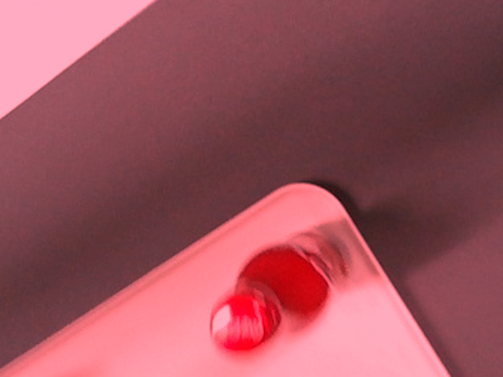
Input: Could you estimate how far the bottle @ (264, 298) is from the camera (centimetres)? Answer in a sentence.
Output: Relative to the camera, the bottle @ (264, 298) sits at a depth of 28.1 centimetres.
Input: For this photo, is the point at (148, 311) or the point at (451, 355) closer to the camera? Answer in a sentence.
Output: Weighing the point at (148, 311) against the point at (451, 355) for camera distance, the nearer is the point at (451, 355).
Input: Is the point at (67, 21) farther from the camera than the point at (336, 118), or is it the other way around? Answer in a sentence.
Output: Of the point at (67, 21) and the point at (336, 118), the one sitting further away is the point at (67, 21).
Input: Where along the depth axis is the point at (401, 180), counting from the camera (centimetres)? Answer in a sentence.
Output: In this image, the depth of the point at (401, 180) is roughly 39.0 centimetres.
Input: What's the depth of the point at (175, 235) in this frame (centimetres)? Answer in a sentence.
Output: From where the picture was taken, the point at (175, 235) is about 43.2 centimetres away.
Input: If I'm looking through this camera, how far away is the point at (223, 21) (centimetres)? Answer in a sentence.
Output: The distance from the camera to the point at (223, 21) comes out to 42.4 centimetres.
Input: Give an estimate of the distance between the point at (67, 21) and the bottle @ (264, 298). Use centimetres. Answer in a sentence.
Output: Measured in 3D, the distance from the point at (67, 21) to the bottle @ (264, 298) is 38.0 centimetres.
